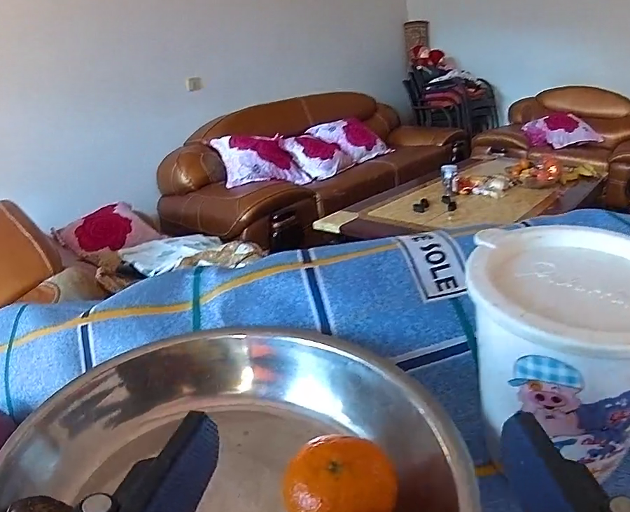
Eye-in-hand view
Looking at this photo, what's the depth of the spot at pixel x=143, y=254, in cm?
Somewhere near 146.7 centimetres.
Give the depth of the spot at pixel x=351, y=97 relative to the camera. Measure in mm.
Depth: 3329 millimetres.
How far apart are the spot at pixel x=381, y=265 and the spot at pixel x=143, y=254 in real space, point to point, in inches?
Somewhere around 54.0 inches.
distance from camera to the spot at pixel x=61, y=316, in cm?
Its depth is about 26.2 centimetres.
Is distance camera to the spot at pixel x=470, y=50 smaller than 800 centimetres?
yes
